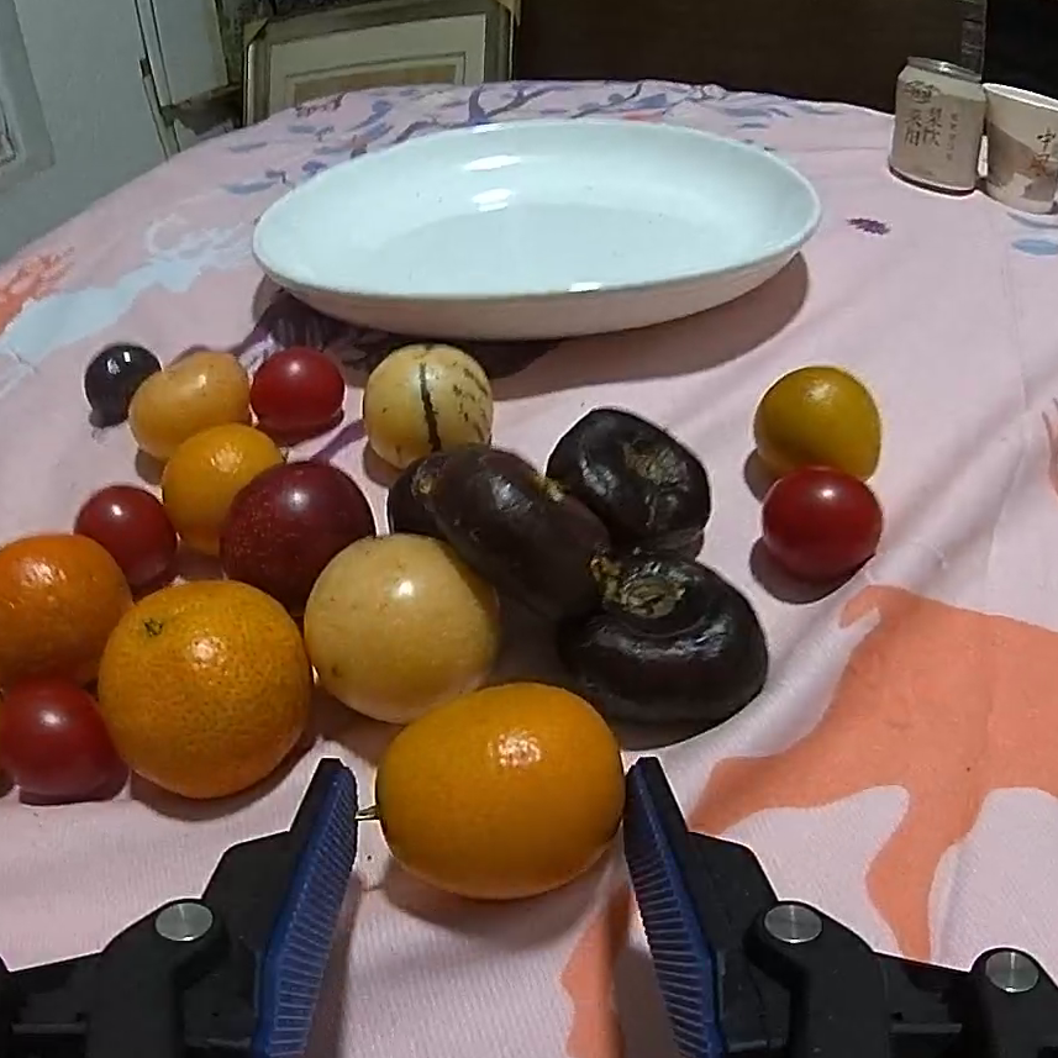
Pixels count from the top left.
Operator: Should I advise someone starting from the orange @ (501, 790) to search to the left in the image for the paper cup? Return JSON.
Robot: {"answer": "no"}
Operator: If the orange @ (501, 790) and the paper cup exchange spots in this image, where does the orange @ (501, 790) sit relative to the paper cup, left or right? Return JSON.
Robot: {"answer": "right"}
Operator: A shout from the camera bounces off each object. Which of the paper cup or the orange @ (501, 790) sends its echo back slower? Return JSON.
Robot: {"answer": "the paper cup"}
